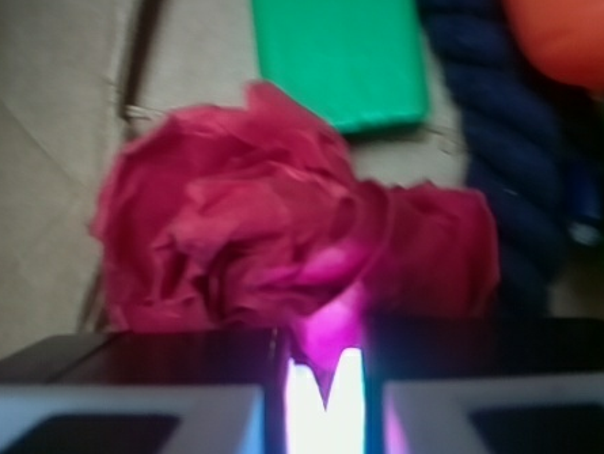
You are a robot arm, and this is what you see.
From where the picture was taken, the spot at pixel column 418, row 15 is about 85 mm away.
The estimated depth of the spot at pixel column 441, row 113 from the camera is 91 mm.
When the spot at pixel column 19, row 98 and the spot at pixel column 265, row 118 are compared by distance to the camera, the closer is the spot at pixel column 265, row 118.
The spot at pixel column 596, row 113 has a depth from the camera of 68 mm.
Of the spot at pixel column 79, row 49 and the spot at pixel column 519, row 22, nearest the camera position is the spot at pixel column 519, row 22.
